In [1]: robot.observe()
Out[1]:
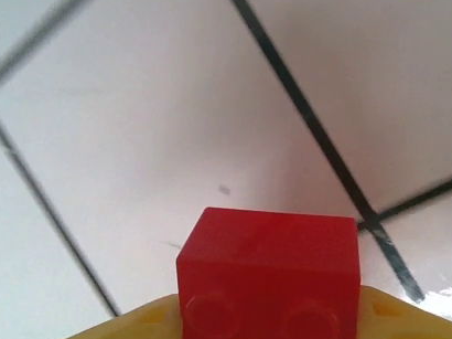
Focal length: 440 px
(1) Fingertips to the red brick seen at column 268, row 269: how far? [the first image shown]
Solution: 0.04 metres
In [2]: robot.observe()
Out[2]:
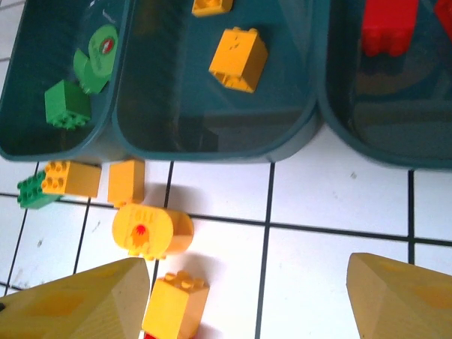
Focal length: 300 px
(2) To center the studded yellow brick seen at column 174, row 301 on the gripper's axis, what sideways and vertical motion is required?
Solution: left 0.05 metres, down 0.11 metres
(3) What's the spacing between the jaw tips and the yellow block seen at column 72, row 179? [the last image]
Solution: 0.25 metres
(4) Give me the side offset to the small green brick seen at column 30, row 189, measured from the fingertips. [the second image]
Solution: left 0.24 metres
